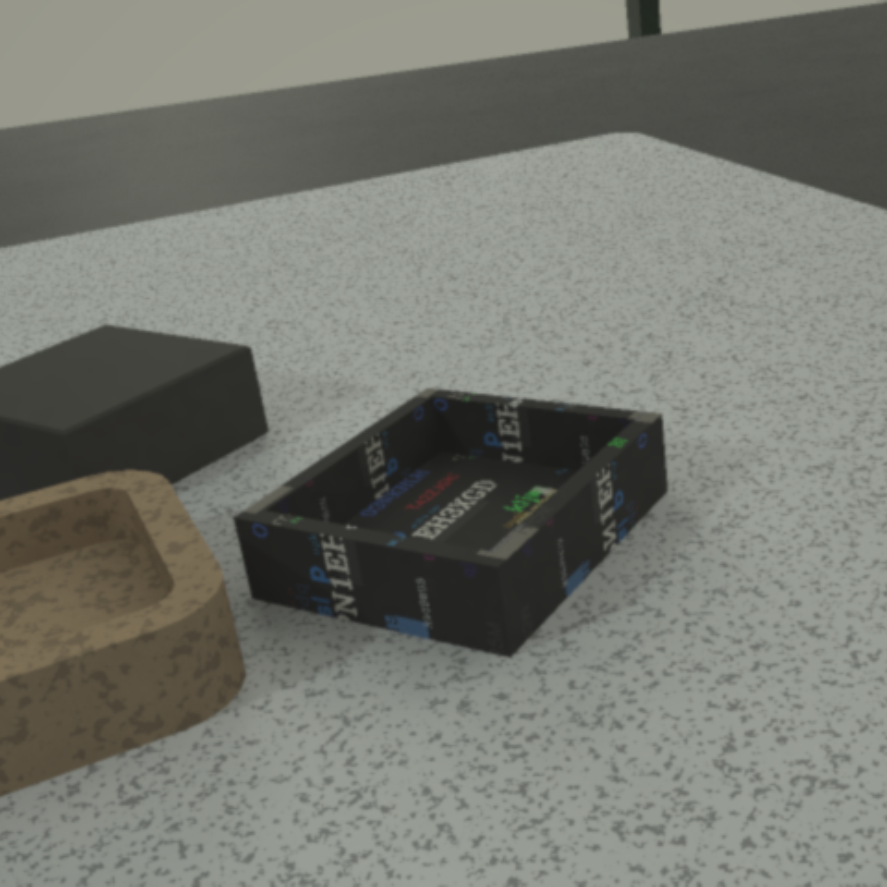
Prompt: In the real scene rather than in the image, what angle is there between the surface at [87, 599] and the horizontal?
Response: ~0°

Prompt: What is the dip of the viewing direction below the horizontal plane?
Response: ~23°

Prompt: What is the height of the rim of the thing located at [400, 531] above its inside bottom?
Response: ~1.5 cm

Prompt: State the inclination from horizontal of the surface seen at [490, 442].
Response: ~90°

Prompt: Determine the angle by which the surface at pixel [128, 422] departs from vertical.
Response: ~0°

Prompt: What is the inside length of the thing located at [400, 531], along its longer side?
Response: ~6.2 cm

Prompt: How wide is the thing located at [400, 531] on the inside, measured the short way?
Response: ~5.3 cm

